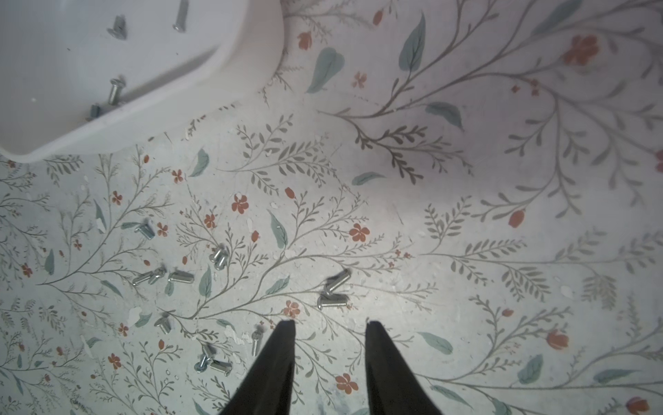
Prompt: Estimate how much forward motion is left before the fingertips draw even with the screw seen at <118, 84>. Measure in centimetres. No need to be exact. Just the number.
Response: 17

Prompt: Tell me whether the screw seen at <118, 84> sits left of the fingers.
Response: yes

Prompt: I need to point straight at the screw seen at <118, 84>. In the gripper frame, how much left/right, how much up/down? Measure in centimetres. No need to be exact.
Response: 20 to the left, then 8 up

